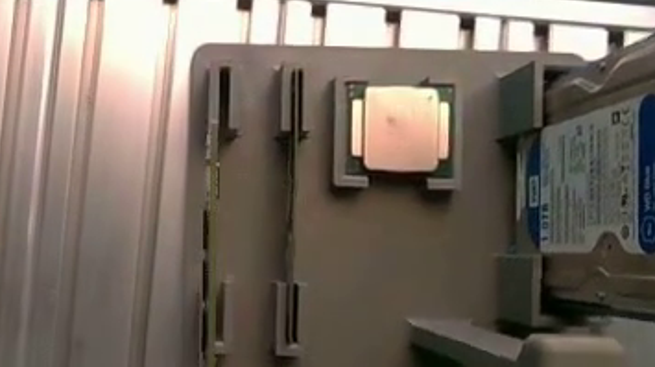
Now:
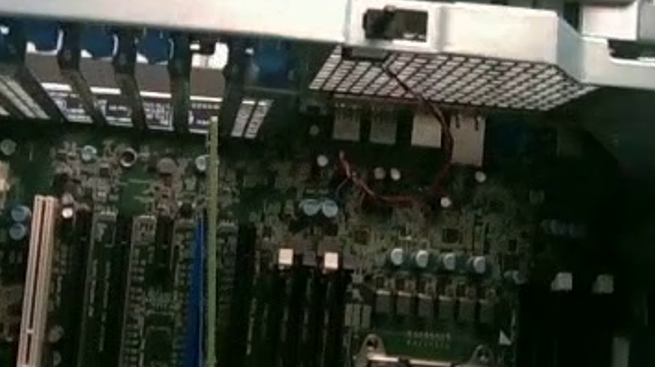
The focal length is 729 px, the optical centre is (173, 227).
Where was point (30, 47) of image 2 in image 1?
out of view
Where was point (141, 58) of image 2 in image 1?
out of view
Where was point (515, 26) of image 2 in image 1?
out of view
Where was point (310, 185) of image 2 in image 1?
out of view
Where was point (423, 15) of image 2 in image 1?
out of view
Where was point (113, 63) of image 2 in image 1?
out of view
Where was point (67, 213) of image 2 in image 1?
out of view
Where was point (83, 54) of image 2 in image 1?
out of view
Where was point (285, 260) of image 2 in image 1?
out of view
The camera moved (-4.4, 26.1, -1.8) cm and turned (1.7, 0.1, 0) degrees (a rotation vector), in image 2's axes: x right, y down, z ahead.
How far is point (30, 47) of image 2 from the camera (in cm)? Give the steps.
Match in image 1: out of view, so can't triangulate
Depth by eye ~ 26.6 cm
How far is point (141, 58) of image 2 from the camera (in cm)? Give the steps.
Match in image 1: out of view, so can't triangulate
Depth by eye ~ 26.4 cm
